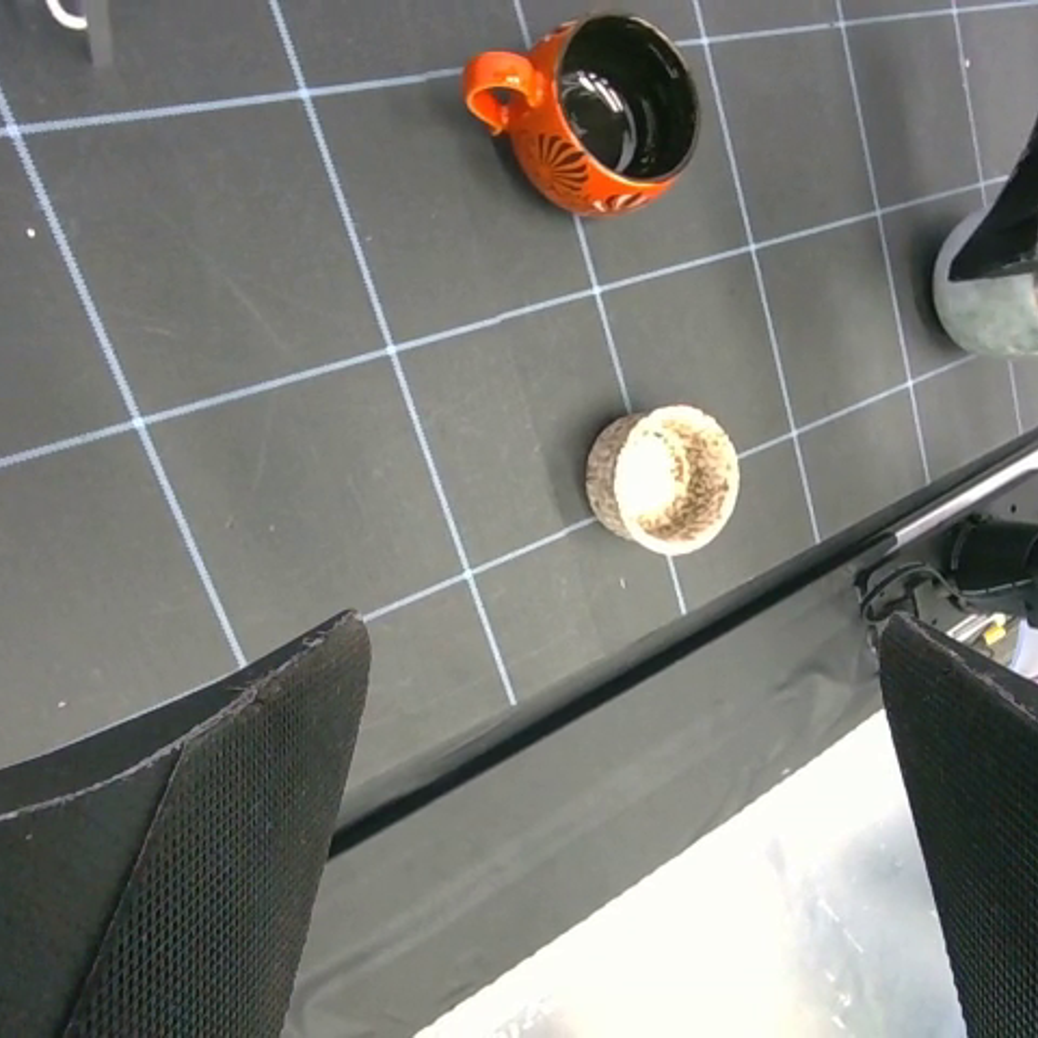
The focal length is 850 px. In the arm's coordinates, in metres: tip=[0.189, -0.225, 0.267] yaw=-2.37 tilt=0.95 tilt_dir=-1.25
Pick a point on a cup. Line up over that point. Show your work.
Cup: pixel (600, 113)
Where the gripper would land: (319, 534)
Gap right in the picture ≈ 0.122 m
Gap up in the picture ≈ 0.195 m
Picture right, in the arm's axes = (cos(yaw), sin(yaw)) = (cos(-2.37), sin(-2.37)) = (-0.717, -0.697)
Picture up, in the arm's axes = (-sin(yaw), cos(yaw)) = (0.697, -0.717)
Move = gap right × picture right + gap up × picture up = 0.122 × (-0.717, -0.697) + 0.195 × (0.697, -0.717) = (0.048, -0.225) m
Target = tip + move = (0.189, -0.225) + (0.048, -0.225) = (0.237, -0.450) m
Length of the move = √(0.048² + (-0.225)²) = 0.230 m
Already lined up (within 0.02 m)? 0.230 ≥ 0.02, so no
